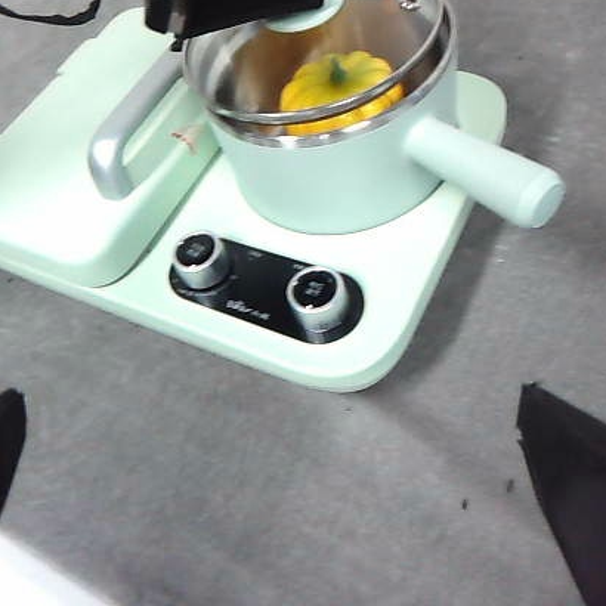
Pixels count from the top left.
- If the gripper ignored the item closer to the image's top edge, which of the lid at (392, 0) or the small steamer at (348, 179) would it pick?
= the small steamer
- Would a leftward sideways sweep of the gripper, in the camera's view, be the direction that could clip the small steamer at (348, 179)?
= no
